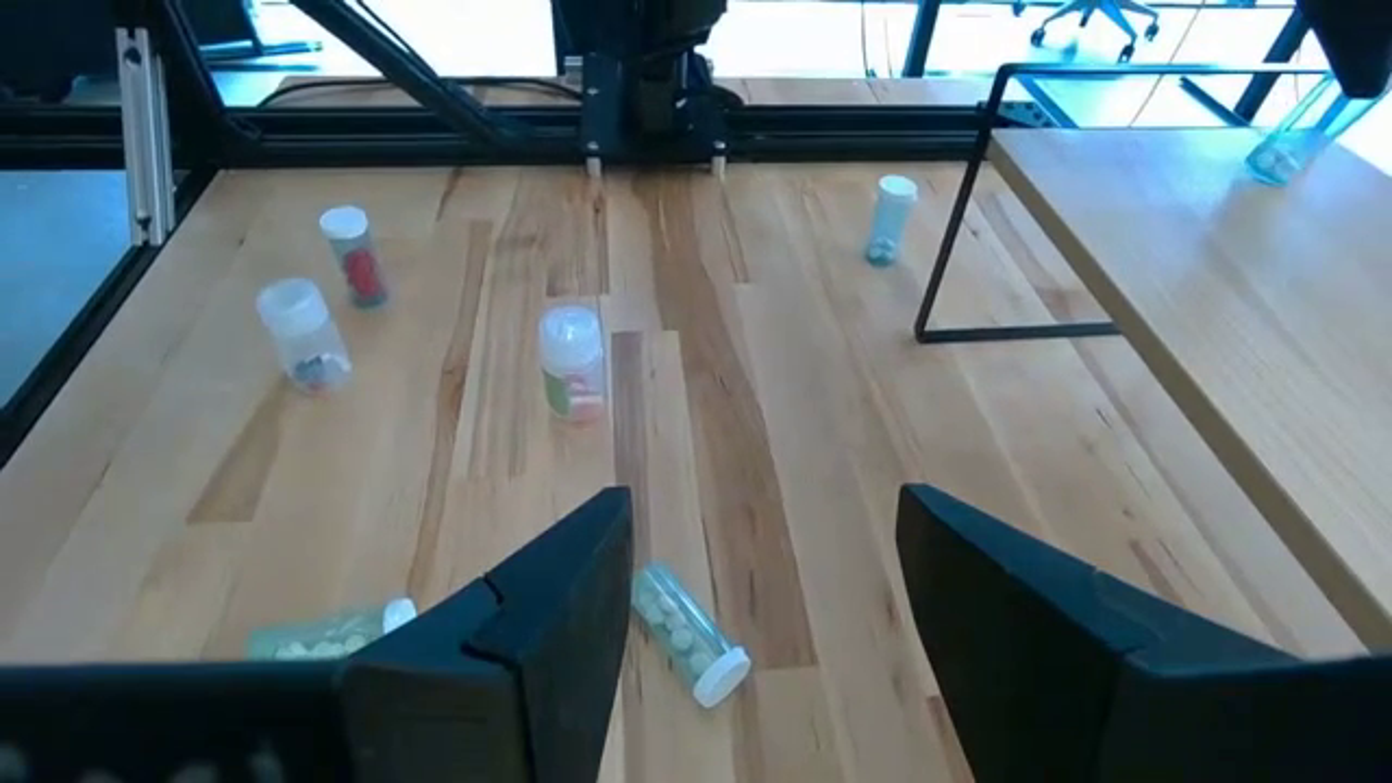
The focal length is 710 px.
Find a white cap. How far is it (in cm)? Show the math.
Position in the image: (727, 673)
Edge pixels: (699, 700), (745, 654)
Apparent size = √((745 - 699)² + (700 - 654)²) = 65 px
Physical size ≈ 2.7 cm
Distance = focal length · physical size / apparent size = 710 · 2.7 / 65 = 29.5 cm
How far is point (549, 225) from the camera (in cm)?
53.7
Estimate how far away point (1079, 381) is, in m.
0.45
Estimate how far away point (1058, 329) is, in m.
0.48
